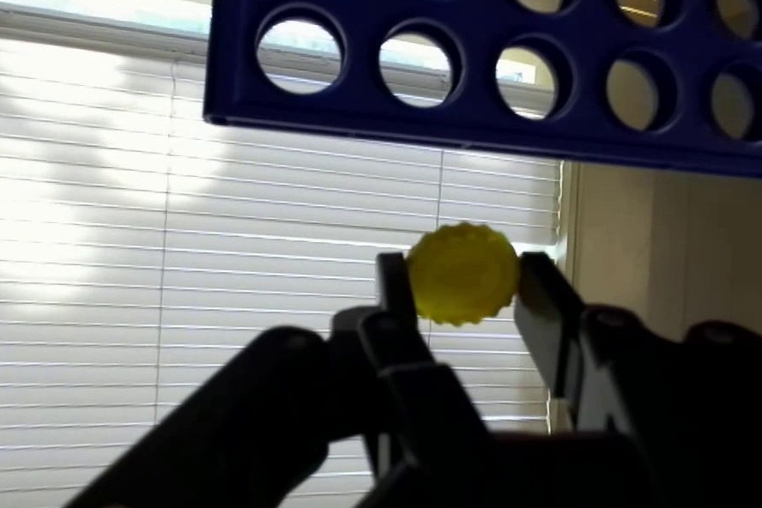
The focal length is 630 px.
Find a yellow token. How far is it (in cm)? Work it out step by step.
Location: (461, 262)
Edges: (456, 225), (473, 323)
Size in the image = √((473 − 456)² + (323 − 225)²) = 99 px
Actual size ≈ 2.6 cm
Distance = focal length × actual size / size in the image = 630 × 2.6 / 99 = 16.5 cm
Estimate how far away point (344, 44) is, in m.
0.180
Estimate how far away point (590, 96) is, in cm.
19.0
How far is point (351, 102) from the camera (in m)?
0.179
